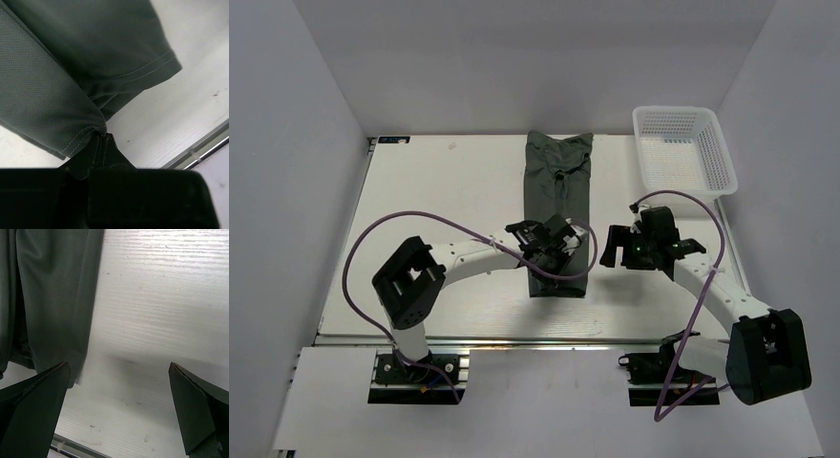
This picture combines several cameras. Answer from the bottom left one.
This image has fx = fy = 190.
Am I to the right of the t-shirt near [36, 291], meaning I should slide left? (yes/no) yes
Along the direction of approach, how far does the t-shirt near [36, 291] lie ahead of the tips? About 9.9 cm, forward only.
